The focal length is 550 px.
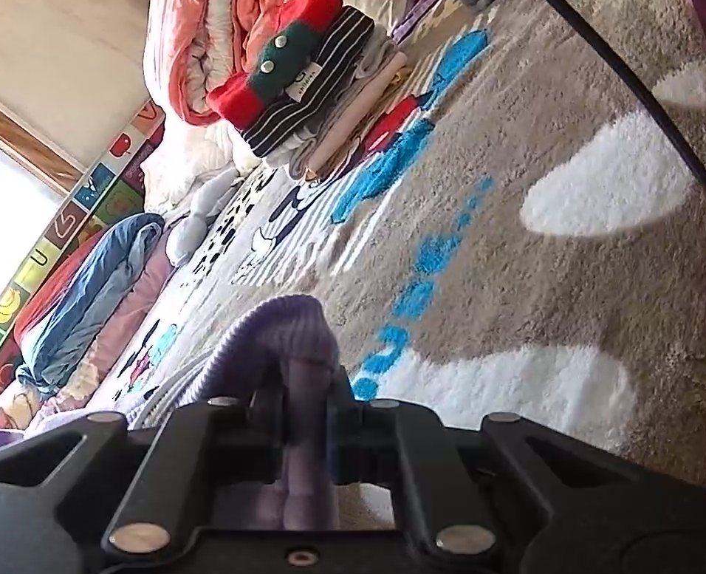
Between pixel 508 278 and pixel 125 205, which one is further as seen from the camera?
pixel 125 205

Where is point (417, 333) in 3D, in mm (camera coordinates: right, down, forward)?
(30, 21, 252)

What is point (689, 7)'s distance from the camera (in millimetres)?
208

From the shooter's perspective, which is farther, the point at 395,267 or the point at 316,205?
the point at 316,205

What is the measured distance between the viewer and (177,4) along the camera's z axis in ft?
3.065

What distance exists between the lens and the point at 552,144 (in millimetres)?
250

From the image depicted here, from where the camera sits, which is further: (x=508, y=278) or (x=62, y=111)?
(x=62, y=111)

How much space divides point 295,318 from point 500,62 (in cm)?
29.2

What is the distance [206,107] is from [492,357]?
94.5 cm

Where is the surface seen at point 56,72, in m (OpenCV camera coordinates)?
(-1.089, -0.786, 1.712)

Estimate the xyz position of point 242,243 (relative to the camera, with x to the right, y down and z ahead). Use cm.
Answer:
(-15.1, -5.9, 74.3)

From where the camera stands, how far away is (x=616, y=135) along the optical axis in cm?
21.2

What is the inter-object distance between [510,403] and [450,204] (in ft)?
0.472

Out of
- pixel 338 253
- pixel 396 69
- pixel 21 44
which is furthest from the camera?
pixel 21 44

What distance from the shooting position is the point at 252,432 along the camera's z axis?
102 mm

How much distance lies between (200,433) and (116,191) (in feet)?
6.223

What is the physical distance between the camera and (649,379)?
14.7 cm

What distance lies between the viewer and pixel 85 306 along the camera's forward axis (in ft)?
4.336

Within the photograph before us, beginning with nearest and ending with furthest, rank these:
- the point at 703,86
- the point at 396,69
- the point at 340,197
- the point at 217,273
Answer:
1. the point at 703,86
2. the point at 340,197
3. the point at 396,69
4. the point at 217,273

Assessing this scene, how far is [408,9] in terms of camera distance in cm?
74.3

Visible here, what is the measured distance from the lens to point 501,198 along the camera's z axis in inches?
10.31

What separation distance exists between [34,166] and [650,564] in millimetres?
2050

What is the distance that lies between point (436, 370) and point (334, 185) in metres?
0.344
